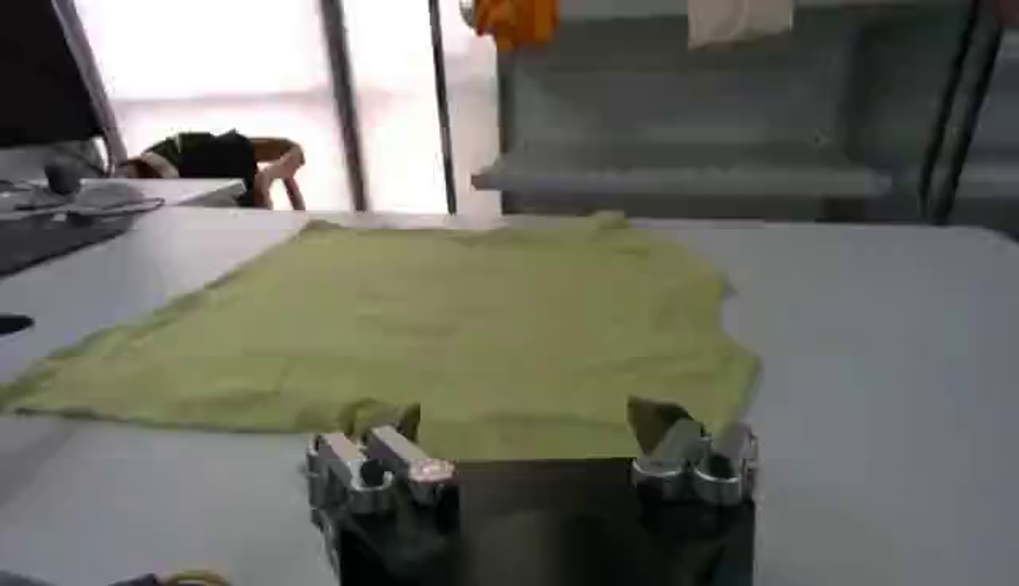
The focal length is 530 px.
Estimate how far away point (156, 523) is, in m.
0.265
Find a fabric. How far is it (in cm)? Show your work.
Pixel: (511, 328)
Opposite edges: (91, 339), (728, 339)
Span in the image = 728 - 91 = 637 px
Real span ≈ 52.2 cm
Depth = focal length * real span / span in the image = 530 * 52.2 / 637 = 43.4 cm
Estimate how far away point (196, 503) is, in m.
0.276
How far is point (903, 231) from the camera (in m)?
0.596
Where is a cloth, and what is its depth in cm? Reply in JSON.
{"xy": [515, 24], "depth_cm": 110.0}
